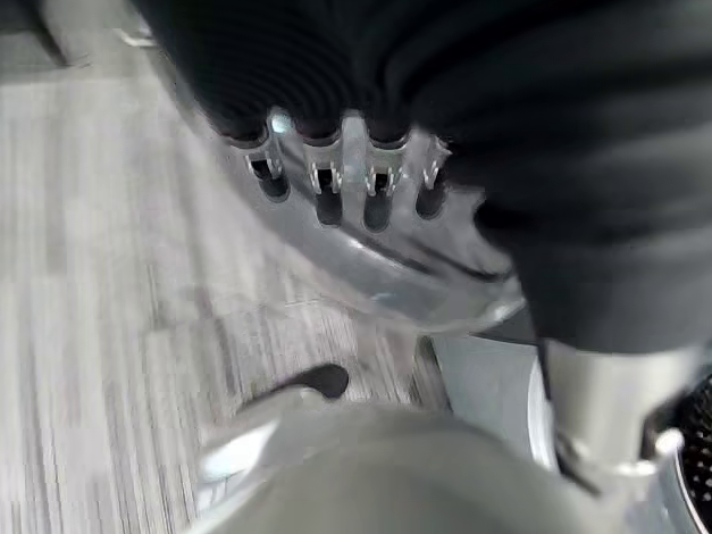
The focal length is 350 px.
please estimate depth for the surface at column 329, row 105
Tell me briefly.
The surface at column 329, row 105 sits about 77 mm away.

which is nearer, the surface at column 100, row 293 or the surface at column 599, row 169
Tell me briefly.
It looks like the surface at column 599, row 169 is nearer.

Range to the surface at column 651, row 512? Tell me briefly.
Estimated at 300 mm.

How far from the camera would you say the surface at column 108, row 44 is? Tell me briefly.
Approximately 735 mm.

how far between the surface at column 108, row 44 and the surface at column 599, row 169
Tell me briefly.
About 960 mm.

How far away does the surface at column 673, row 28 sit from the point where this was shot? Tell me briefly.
38 mm.

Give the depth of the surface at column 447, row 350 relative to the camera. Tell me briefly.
Looks like 578 mm.

